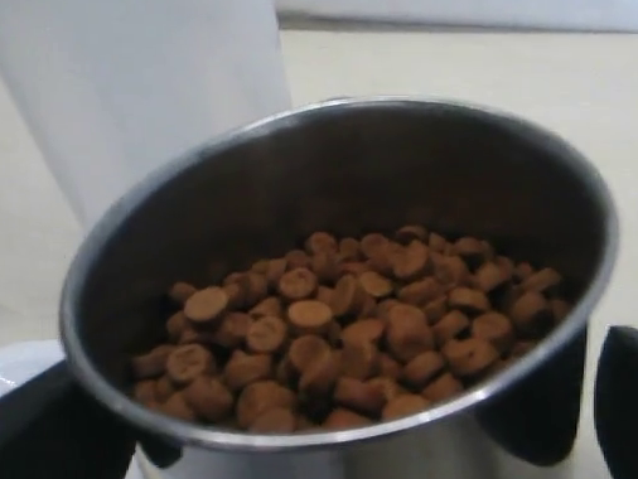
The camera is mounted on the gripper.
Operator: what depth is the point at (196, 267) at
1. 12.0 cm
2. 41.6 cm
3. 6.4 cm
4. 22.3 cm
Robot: 1
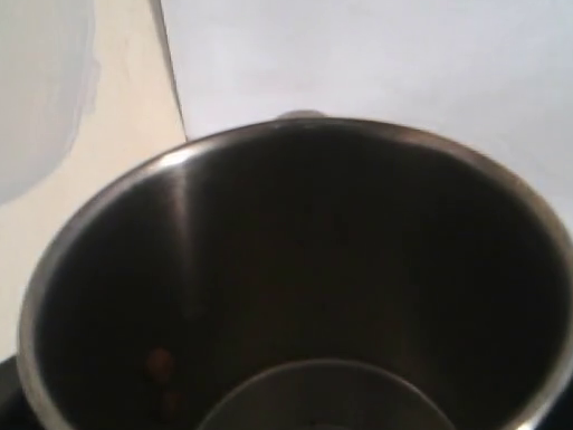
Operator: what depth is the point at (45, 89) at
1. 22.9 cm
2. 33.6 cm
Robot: 2
